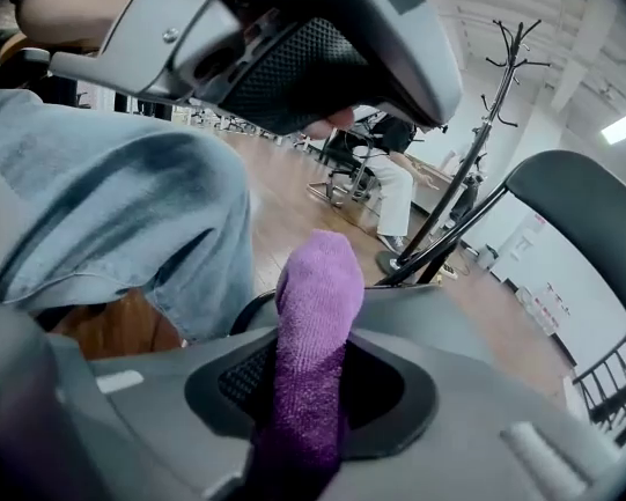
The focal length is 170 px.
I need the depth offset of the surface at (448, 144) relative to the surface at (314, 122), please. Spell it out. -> Six feet
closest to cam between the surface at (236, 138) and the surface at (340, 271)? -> The surface at (340, 271)
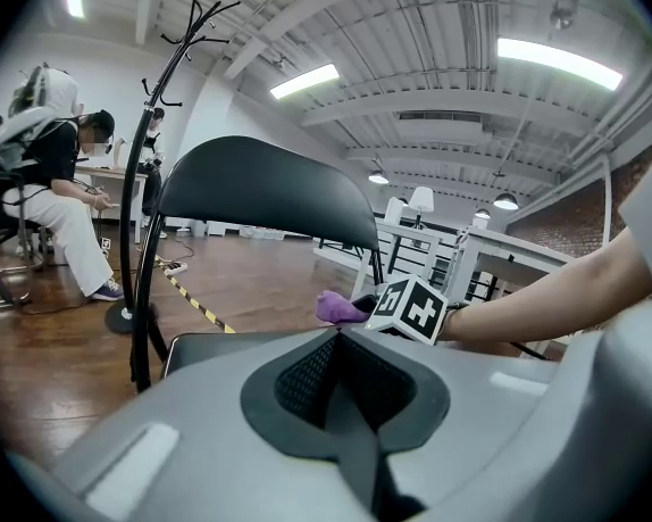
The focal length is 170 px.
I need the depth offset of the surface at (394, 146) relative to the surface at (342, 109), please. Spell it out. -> Four feet
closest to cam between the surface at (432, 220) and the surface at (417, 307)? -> The surface at (417, 307)
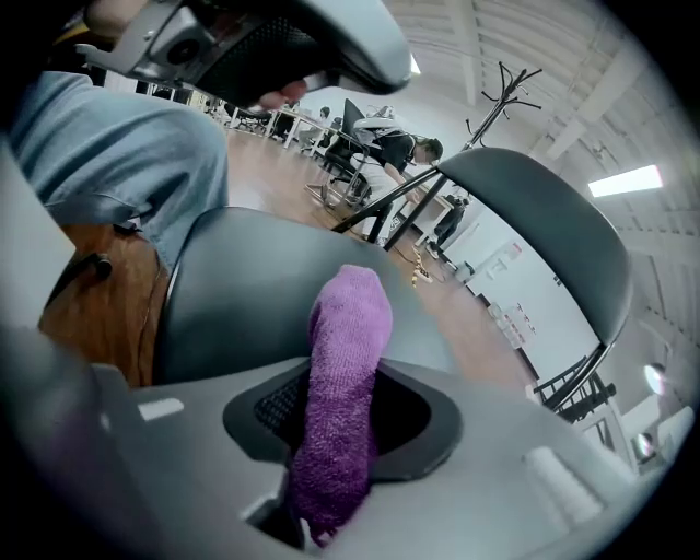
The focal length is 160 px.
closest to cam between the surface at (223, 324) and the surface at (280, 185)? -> The surface at (223, 324)
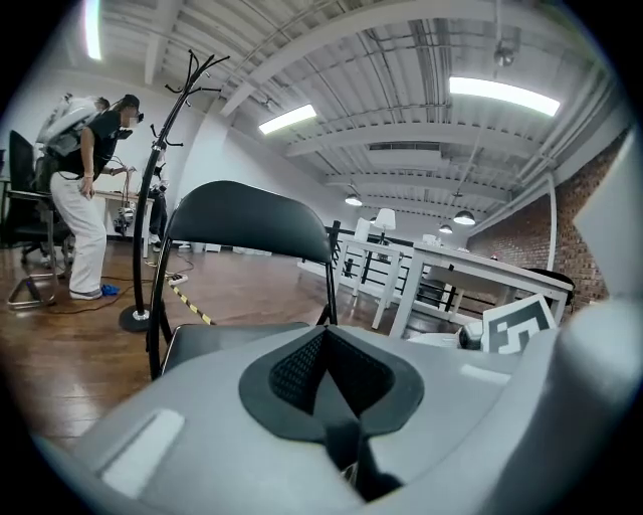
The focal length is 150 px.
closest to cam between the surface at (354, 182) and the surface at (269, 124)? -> The surface at (269, 124)
